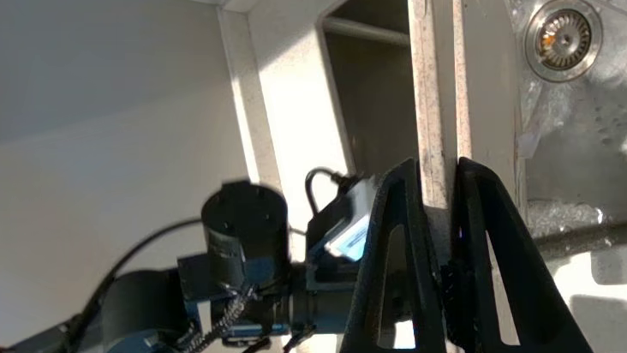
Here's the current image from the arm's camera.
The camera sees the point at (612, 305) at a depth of 51.5 cm.
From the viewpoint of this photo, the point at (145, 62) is 93.9 cm away.
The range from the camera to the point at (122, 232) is 85.2 cm.
